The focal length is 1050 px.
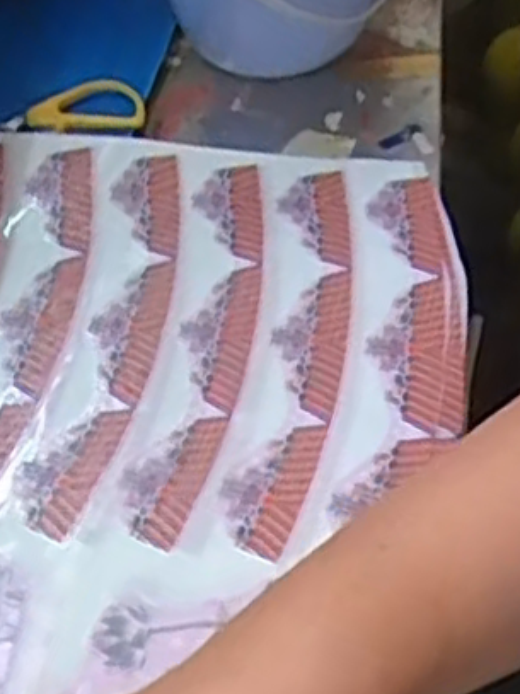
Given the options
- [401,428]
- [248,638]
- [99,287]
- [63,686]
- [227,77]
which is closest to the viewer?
[248,638]

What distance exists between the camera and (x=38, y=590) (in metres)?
0.42

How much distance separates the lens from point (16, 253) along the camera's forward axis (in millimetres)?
516

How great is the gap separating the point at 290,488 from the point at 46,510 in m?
0.10

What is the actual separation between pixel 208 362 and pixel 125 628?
0.12m

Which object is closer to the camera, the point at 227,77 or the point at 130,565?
the point at 130,565

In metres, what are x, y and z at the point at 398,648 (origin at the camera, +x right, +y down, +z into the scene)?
(0.037, 0.080, 0.285)

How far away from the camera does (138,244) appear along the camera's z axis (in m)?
0.51

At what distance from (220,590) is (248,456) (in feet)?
0.20

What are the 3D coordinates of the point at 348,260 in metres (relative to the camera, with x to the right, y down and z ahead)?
(0.043, -0.042, 0.505)

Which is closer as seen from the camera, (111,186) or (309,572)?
(309,572)

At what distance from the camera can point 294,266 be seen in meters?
0.50

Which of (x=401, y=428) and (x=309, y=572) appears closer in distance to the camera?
(x=309, y=572)

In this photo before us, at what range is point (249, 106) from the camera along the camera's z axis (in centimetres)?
56.2

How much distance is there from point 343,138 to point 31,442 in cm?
22.4

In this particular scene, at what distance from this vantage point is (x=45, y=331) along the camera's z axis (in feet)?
1.61

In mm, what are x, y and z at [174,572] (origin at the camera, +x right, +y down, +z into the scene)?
(-34, 88, 421)

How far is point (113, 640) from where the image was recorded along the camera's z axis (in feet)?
1.34

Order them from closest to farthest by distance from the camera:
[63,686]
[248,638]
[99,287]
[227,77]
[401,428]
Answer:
[248,638] → [63,686] → [401,428] → [99,287] → [227,77]

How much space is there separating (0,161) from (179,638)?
0.873 feet

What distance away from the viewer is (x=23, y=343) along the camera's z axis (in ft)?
1.60

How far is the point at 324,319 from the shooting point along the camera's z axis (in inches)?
19.12

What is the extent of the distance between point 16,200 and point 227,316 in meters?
0.13
